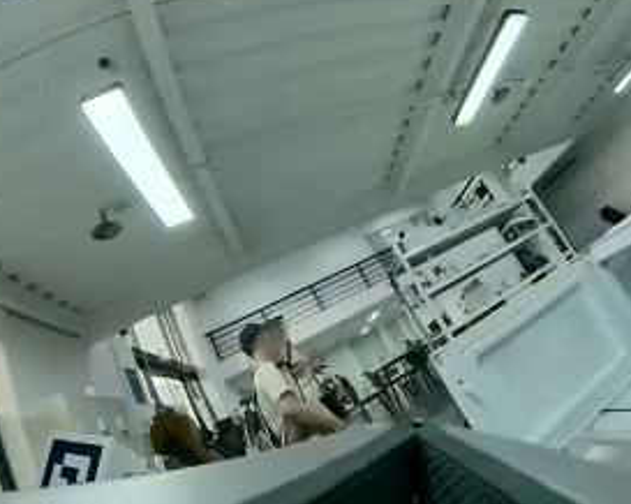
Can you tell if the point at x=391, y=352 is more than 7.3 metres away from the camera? No
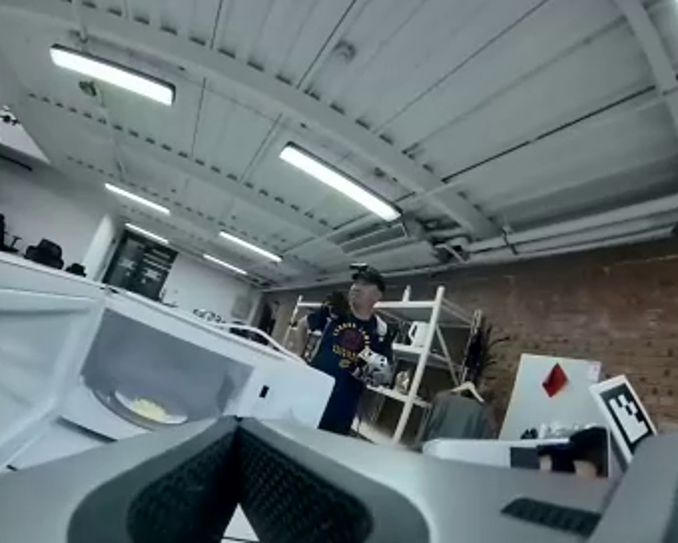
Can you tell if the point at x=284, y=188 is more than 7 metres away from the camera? No
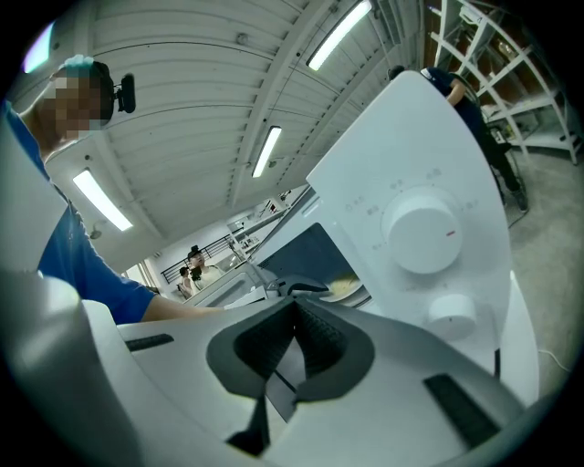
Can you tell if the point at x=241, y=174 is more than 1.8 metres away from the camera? Yes
